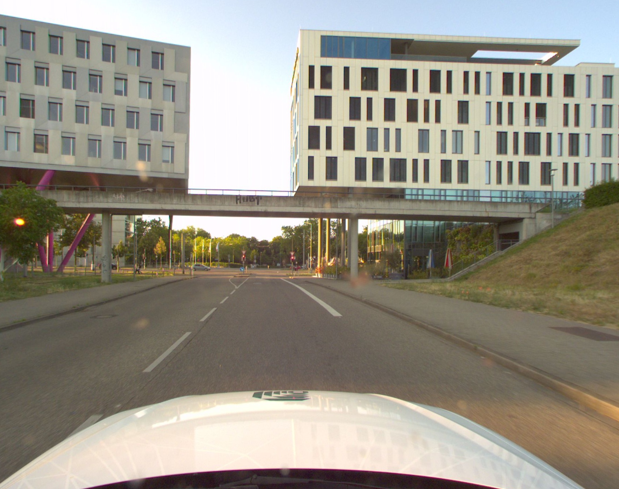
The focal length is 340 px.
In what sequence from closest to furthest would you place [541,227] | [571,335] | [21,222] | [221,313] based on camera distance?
[571,335]
[221,313]
[21,222]
[541,227]

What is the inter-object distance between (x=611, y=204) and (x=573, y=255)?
7.54 meters

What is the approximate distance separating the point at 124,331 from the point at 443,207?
88.0 ft

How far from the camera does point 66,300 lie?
507 inches

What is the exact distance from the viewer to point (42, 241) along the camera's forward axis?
16.5 metres

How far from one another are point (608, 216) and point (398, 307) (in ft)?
68.8

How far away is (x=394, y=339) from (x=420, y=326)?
63.3 inches

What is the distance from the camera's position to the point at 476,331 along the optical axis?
22.5ft

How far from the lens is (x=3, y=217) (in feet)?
48.8

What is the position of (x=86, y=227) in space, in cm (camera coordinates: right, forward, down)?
(-3306, 4739, -246)

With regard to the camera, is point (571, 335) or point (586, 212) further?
point (586, 212)

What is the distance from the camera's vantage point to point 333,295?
16.1 meters

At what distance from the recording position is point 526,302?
1094cm

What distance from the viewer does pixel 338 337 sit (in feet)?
22.3

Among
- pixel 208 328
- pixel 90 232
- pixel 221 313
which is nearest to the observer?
pixel 208 328

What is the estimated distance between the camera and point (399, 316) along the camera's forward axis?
955cm

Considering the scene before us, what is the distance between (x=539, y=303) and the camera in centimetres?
1096

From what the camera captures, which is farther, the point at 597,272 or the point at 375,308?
the point at 597,272

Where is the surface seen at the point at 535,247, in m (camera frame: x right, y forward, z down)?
(14.84, 24.39, 0.26)

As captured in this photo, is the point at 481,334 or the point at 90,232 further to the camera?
the point at 90,232

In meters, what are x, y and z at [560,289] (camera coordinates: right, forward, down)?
(9.87, 14.63, 1.84)

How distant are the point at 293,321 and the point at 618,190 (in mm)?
27099

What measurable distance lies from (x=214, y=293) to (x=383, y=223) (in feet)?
111
